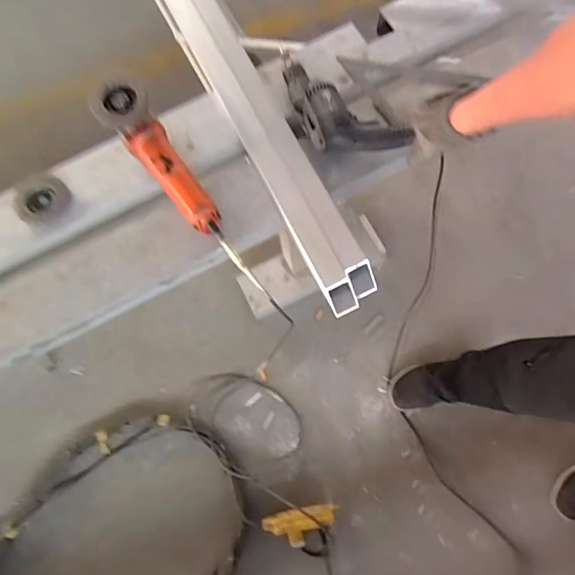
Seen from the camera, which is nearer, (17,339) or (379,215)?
(17,339)

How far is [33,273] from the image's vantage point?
2.655 feet

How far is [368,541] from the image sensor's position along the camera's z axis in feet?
3.690

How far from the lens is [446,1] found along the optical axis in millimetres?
890

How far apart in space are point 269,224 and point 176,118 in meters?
0.253

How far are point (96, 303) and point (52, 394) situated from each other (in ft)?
1.906

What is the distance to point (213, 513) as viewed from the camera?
114.4 cm

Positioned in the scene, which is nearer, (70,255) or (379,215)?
(70,255)

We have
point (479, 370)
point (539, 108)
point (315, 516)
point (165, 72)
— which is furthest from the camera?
point (165, 72)

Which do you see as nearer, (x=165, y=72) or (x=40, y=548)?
(x=40, y=548)

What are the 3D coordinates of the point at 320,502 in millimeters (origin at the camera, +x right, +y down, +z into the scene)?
(81, 522, 1118)

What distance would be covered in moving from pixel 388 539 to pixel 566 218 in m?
0.980

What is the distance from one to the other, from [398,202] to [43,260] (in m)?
0.905

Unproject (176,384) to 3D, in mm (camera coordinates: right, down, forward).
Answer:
(-298, 258, 1228)

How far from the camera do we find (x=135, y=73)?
1.333m

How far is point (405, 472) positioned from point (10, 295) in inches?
38.02

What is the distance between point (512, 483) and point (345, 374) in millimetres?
499

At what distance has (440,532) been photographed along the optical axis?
1149 millimetres

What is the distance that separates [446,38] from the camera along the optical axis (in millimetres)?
860

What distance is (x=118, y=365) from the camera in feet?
4.025

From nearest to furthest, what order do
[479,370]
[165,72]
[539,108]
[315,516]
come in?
[539,108] → [479,370] → [315,516] → [165,72]

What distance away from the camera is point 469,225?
4.309ft

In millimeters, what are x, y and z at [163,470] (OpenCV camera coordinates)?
(-318, 471, 1180)
